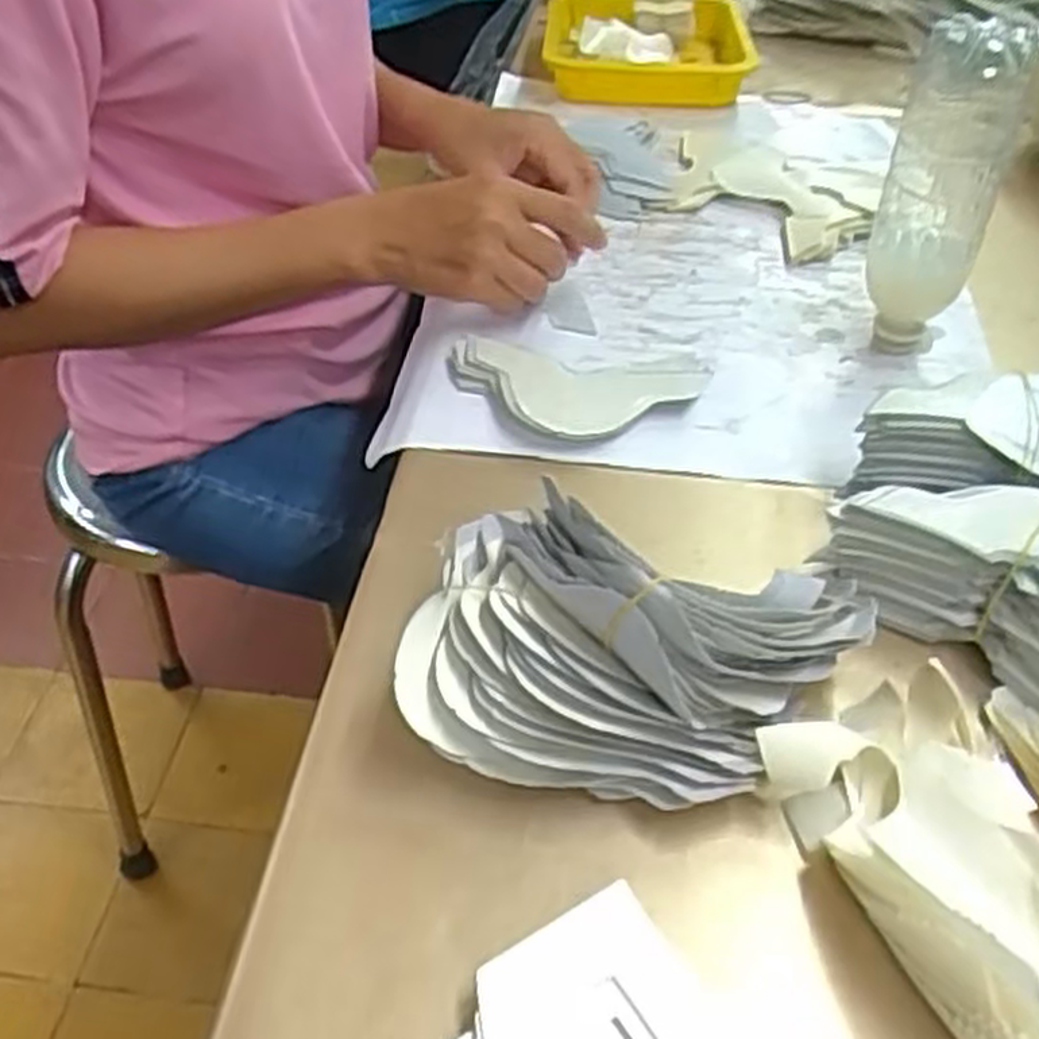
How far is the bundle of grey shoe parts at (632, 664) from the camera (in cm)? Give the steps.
Endpoints: (446, 546), (824, 680)
Actual span ≈ 17.1 cm
Apparent span = √((824 − 446)² + (680 − 546)²) = 401 px
Focal length ≈ 1090 px
Distance from the camera = focal length × actual span ÷ apparent span = 1090 × 17.1 ÷ 401 = 46.5 cm
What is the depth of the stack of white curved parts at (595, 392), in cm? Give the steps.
Endpoints: (447, 357), (704, 390)
Actual span ≈ 15.5 cm
Apparent span = √((704 − 447)² + (390 − 357)²) = 259 px
Distance from the camera = focal length × actual span ÷ apparent span = 1090 × 15.5 ÷ 259 = 65.2 cm
